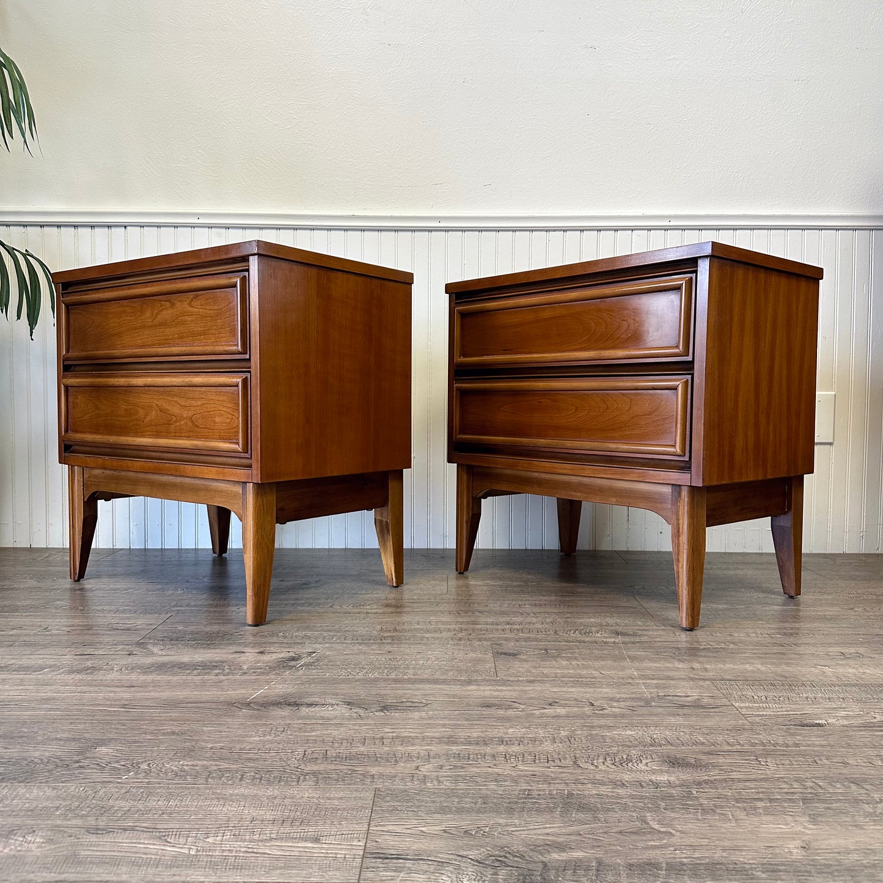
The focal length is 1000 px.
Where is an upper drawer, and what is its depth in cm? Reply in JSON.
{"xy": [579, 325], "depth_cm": 159.7}
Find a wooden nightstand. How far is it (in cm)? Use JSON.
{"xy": [236, 392], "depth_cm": 148.9}
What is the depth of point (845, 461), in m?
2.056
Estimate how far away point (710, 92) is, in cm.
196.3
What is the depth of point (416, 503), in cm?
210.7
